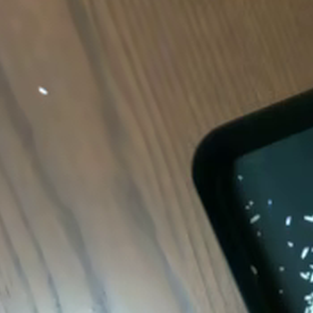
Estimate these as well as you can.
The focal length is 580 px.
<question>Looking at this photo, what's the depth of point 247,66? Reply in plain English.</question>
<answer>Relative to the camera, point 247,66 sits at a depth of 365 millimeters.</answer>
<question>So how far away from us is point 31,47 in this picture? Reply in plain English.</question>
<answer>The estimated depth of point 31,47 from the camera is 396 millimeters.</answer>
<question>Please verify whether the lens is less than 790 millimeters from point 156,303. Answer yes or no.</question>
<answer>yes</answer>
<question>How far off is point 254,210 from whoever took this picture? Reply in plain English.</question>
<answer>Point 254,210 lies at roughly 342 millimeters from the camera.</answer>
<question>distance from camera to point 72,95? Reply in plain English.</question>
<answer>Point 72,95 appears at a camera distance of 384 millimeters.</answer>
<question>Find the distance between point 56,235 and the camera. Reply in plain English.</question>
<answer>The camera sees point 56,235 at a depth of 366 millimeters.</answer>
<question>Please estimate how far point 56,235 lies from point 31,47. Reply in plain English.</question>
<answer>The real-world distance between point 56,235 and point 31,47 is approximately 118 millimeters.</answer>
